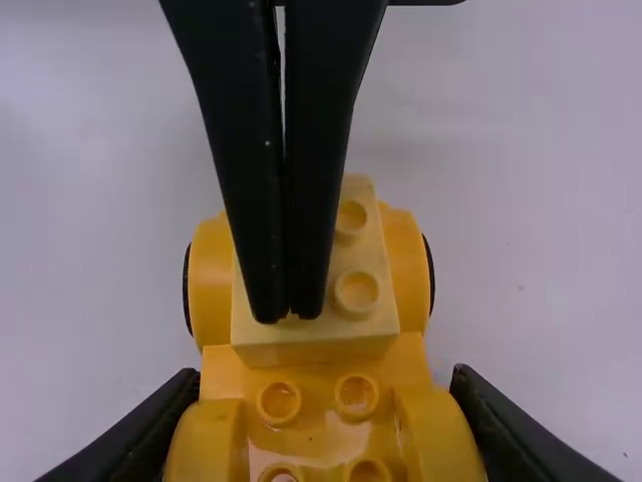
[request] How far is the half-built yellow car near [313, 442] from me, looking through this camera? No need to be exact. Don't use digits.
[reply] Eight centimetres.
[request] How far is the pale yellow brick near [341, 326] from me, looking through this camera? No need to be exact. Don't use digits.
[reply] Eight centimetres.
